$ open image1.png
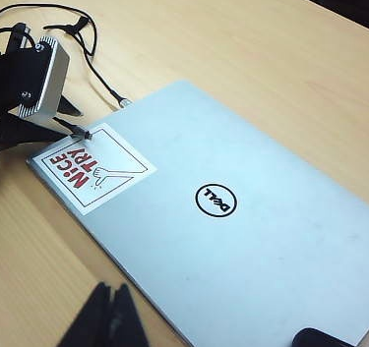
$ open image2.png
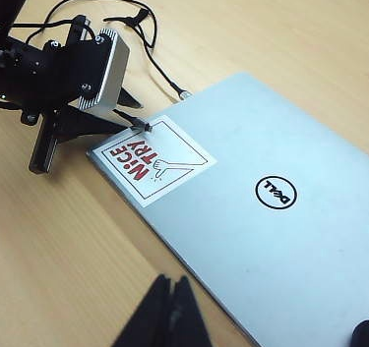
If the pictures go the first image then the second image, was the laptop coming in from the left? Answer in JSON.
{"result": "yes"}

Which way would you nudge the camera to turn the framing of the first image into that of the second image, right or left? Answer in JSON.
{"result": "left"}

